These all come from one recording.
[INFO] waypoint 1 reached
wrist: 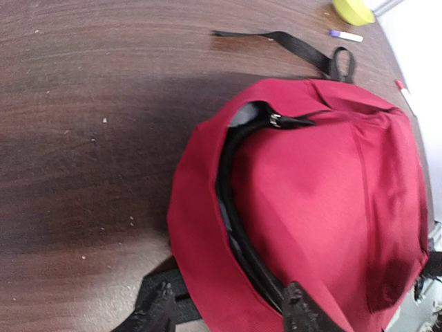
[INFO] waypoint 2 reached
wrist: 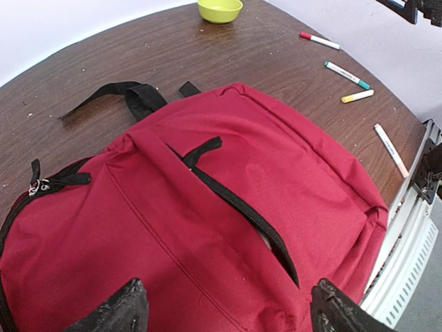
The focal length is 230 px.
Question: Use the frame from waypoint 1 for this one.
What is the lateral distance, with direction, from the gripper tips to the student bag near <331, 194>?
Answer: Right by 7.8 centimeters

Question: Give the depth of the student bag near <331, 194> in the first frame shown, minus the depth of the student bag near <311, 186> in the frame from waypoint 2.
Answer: -7.6 centimeters

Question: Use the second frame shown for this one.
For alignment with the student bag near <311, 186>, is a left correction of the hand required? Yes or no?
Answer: No

